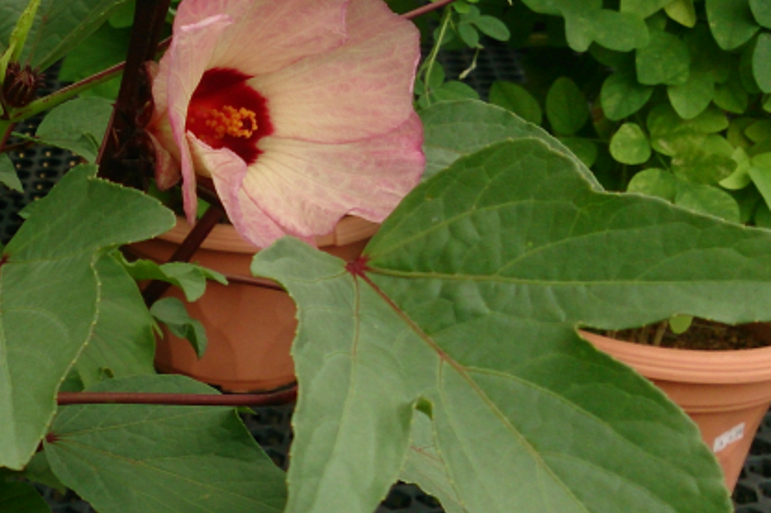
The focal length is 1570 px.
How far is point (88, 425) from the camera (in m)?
0.578
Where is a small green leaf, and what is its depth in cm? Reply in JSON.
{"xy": [169, 469], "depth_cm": 55.1}
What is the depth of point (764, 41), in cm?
93.5
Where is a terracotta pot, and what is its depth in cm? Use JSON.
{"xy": [240, 310], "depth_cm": 94.7}
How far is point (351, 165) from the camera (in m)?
0.486
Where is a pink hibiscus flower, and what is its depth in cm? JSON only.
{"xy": [290, 99], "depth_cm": 49.6}
